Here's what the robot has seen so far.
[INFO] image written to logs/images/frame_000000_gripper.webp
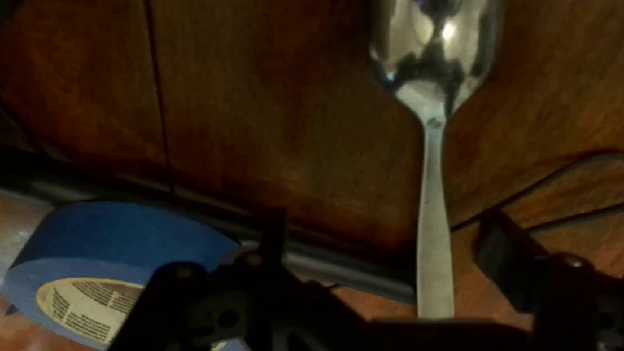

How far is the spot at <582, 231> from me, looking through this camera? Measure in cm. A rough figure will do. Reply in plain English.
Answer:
About 19 centimeters from the camera.
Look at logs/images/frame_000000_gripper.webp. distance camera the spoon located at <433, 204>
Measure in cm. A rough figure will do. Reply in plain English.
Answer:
That's 16 centimeters.
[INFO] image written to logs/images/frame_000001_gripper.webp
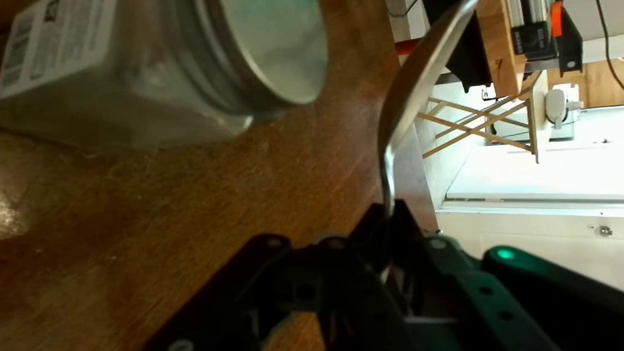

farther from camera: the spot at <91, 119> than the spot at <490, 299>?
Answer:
Yes
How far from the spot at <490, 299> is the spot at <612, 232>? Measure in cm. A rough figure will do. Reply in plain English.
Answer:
Looks like 255 centimeters.
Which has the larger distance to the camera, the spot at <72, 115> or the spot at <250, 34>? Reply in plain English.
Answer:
Farther: the spot at <72, 115>
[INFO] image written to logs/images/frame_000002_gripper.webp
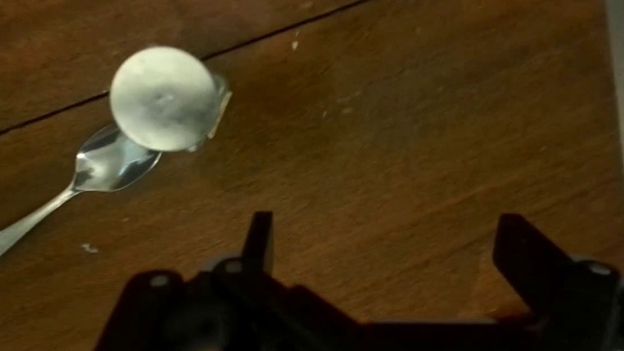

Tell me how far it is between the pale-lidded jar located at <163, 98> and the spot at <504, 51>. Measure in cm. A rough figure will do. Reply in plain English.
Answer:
roughly 25 centimeters
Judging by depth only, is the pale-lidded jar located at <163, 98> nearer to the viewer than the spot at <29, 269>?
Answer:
Yes
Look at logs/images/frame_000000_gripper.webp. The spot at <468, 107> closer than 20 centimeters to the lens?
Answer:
Yes
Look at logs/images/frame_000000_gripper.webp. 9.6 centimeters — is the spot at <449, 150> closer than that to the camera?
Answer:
No
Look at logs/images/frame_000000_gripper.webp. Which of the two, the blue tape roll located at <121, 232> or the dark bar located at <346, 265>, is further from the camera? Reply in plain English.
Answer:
The dark bar is deeper.
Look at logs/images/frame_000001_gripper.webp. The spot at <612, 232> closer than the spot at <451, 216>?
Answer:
Yes
